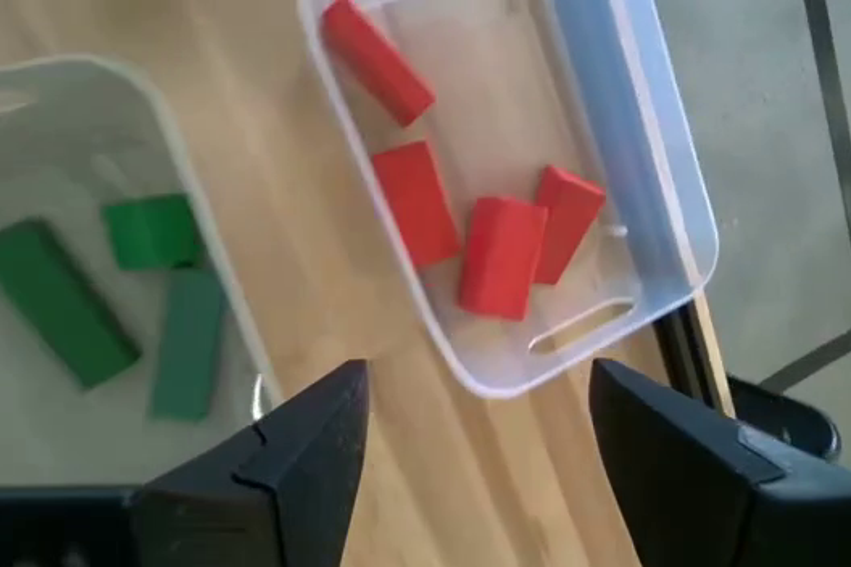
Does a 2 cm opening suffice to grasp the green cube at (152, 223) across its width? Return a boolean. false
